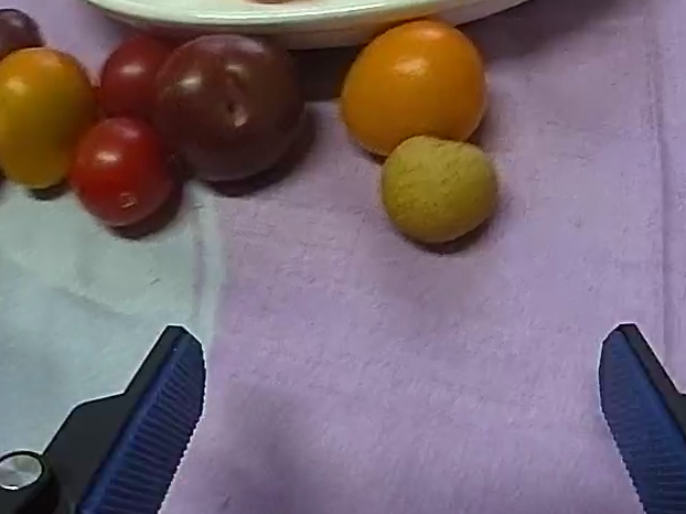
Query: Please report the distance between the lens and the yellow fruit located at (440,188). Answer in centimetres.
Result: 15
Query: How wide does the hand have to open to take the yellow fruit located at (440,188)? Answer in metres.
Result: 0.03
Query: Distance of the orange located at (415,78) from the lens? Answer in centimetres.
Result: 17
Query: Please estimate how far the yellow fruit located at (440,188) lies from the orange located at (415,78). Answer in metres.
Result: 0.03
